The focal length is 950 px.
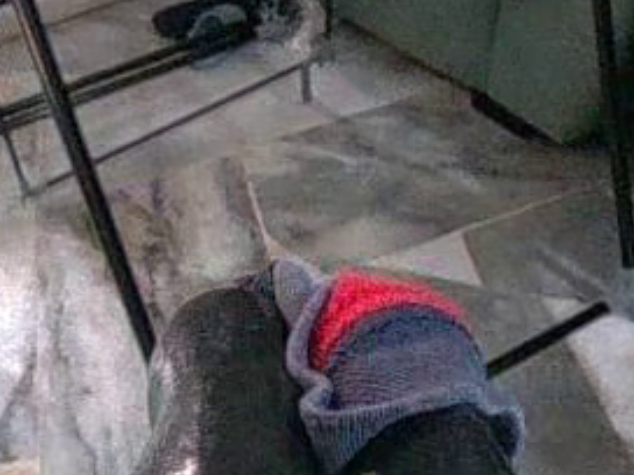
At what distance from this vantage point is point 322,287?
8.5 centimetres

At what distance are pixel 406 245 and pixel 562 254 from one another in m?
0.17

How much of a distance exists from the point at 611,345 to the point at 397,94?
19.30 inches

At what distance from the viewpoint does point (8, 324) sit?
3.401ft

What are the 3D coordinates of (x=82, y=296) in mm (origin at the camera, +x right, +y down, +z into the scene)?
(-271, 69, 1068)

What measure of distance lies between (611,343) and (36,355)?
1.998 feet

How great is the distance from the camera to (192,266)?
1.11 m

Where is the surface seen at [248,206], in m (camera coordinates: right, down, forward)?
(-0.087, -0.039, 1.180)

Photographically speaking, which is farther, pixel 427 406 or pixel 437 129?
pixel 437 129

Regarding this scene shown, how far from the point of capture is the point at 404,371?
0.07 m

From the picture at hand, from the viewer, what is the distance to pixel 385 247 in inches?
43.69

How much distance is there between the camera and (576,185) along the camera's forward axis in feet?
3.86

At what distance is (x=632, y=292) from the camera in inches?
40.71

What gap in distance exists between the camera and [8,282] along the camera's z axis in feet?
3.56

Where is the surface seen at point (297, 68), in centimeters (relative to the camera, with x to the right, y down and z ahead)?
(-3.1, -23.9, 135.6)

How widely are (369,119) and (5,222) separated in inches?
19.53

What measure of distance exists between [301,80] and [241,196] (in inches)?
9.69

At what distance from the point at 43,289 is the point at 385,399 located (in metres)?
1.06

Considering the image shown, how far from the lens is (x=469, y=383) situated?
0.243ft
